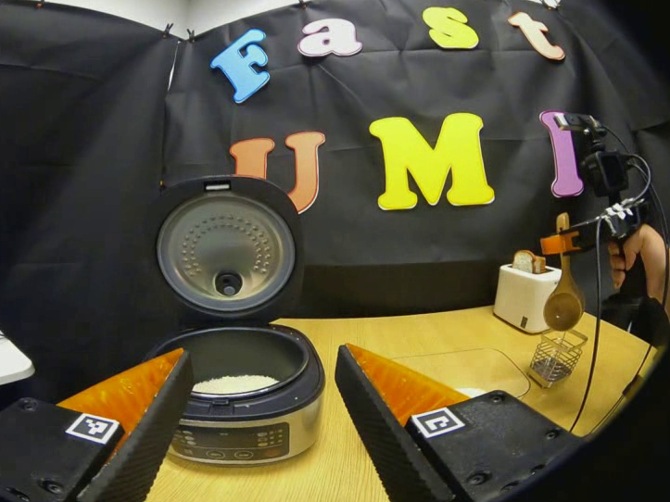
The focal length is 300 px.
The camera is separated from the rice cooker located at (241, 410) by 22.4 centimeters.
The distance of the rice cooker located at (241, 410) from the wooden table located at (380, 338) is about 53.5 centimeters.
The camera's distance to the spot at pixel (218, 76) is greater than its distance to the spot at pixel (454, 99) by 20.8 centimeters.
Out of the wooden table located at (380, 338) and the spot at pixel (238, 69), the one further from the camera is the spot at pixel (238, 69).
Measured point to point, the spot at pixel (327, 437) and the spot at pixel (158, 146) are 119.6 centimeters apart.
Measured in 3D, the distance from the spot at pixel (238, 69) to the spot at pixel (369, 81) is 54.6 centimeters.
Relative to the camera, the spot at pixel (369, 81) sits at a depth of 79.5 centimeters.
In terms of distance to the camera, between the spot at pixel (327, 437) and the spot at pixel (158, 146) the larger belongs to the spot at pixel (158, 146).
